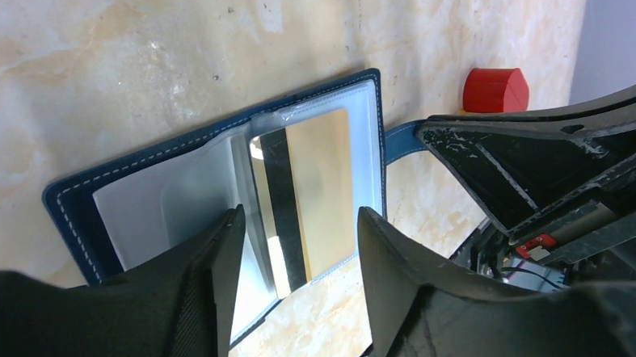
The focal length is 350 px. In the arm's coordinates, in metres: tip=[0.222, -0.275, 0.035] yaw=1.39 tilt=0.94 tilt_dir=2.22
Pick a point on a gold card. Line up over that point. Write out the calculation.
Gold card: at (318, 195)
Spot straight below the gripper: (283, 209)
Error right in the picture ≈ 0.021 m
Error up in the picture ≈ 0.003 m
Picture right, in the arm's axes = (cos(yaw), sin(yaw)) = (cos(1.39), sin(1.39)) = (0.180, 0.984)
Picture up, in the arm's axes = (-sin(yaw), cos(yaw)) = (-0.984, 0.180)
Move = error right × picture right + error up × picture up = 0.021 × (0.180, 0.984) + 0.003 × (-0.984, 0.180) = (0.001, 0.021) m
New position = tip + move = (0.222, -0.275) + (0.001, 0.021) = (0.223, -0.254) m
Length of the move = √(0.001² + 0.021²) = 0.021 m
Lined up before moving (within 0.02 m)? 0.021 ≥ 0.02, so no
